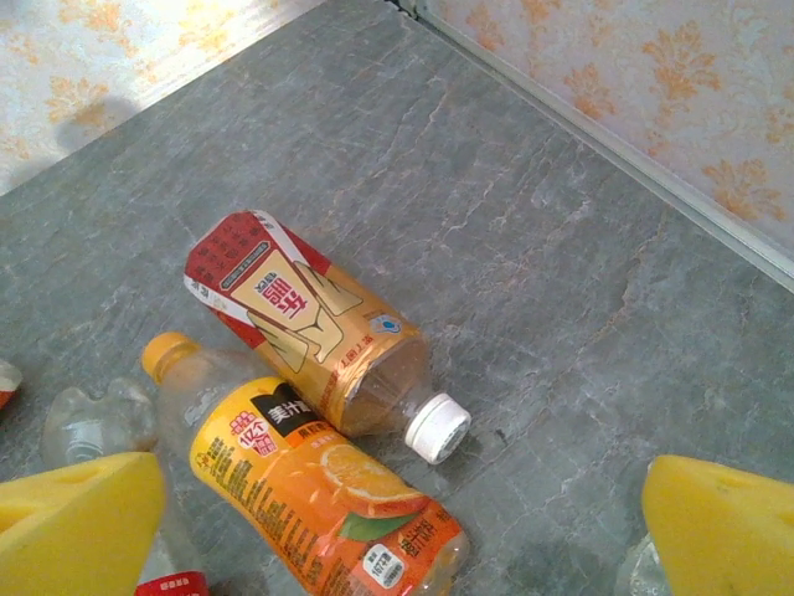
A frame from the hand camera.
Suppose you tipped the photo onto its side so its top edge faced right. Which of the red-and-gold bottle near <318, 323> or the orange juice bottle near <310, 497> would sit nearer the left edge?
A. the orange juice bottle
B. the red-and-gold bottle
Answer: A. the orange juice bottle
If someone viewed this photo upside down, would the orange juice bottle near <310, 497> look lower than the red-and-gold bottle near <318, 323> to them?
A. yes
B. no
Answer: B. no
